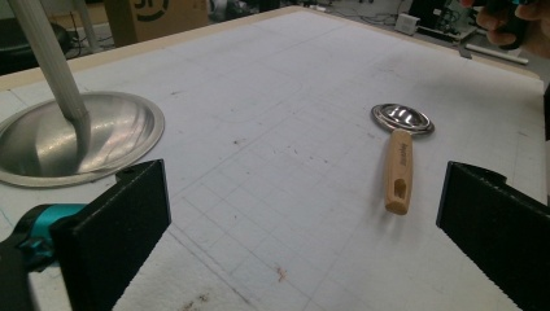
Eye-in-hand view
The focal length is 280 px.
Is the spot at pixel <11, 138> farther from the camera than the spot at pixel <177, 228>? Return a boolean. Answer: true
Is the spot at pixel <206, 246> in front of the spot at pixel <118, 217>, as seen from the camera? Return a boolean. Answer: false
More than 80 millimeters between the camera and the spot at pixel <139, 298>? Return a boolean. Answer: true
the depth at the spot at pixel <442, 135> (millimeters)? No need to be exact. Answer: 327
